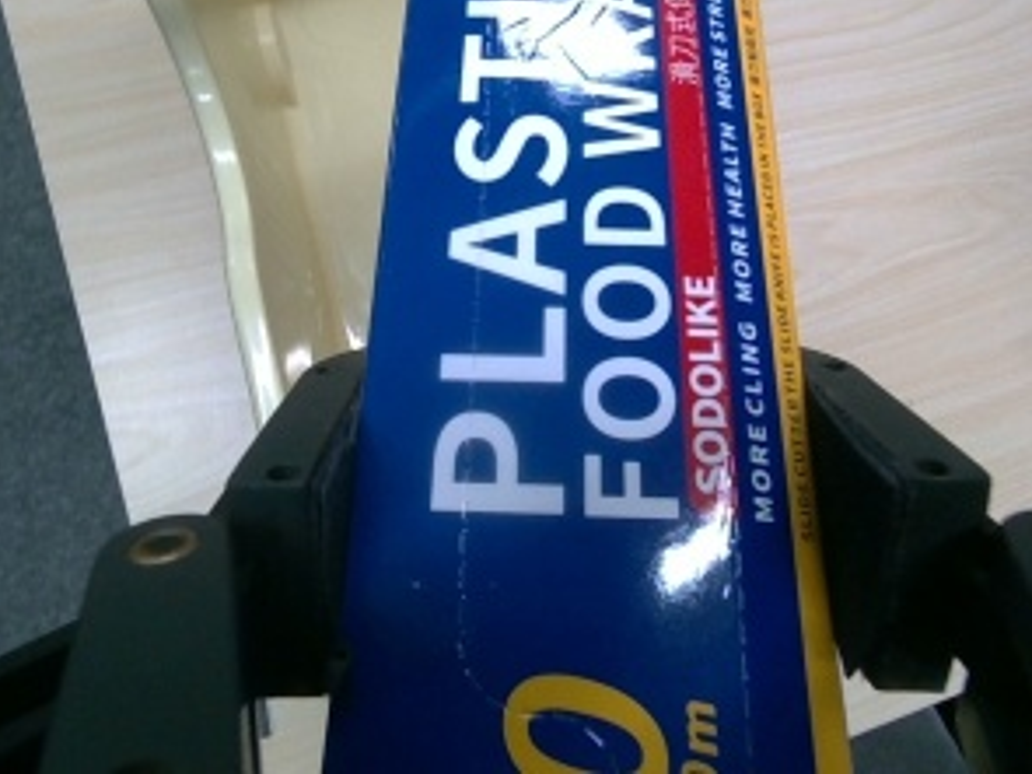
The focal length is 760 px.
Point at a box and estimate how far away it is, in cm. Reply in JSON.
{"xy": [589, 625], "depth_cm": 7.9}
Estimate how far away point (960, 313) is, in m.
0.42
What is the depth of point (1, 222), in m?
1.05
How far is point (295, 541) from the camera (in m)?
0.07
